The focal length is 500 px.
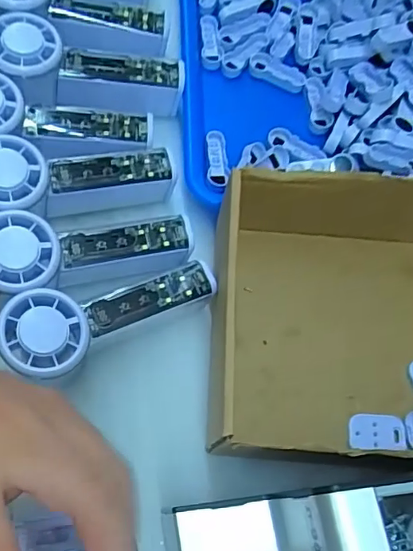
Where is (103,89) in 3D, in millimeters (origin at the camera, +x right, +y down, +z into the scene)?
(-86, -142, 426)

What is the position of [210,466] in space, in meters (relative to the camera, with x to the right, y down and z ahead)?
(0.003, 0.134, 0.335)

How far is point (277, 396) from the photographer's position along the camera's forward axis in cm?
36.1

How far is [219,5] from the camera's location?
51.5 centimetres

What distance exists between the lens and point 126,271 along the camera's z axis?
14.01 inches

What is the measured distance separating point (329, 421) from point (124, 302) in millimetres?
167

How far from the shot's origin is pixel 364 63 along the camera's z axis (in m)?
0.487

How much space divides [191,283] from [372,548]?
0.206 meters

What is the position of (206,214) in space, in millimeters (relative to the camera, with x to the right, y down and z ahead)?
(-3, -43, 410)

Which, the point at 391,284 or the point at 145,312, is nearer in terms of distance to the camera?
the point at 145,312

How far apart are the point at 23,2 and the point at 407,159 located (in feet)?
1.041

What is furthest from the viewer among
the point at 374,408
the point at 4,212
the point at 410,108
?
the point at 410,108

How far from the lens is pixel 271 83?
19.16 inches

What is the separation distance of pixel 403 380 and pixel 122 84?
0.310 metres

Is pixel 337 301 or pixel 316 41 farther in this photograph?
pixel 316 41

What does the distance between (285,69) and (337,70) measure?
0.043 m

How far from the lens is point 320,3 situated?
52.7 centimetres

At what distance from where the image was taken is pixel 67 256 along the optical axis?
0.342 metres

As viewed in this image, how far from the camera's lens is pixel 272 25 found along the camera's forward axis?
20.00 inches

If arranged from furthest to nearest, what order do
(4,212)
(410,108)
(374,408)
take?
(410,108) > (374,408) > (4,212)

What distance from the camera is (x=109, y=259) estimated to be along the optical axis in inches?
13.92
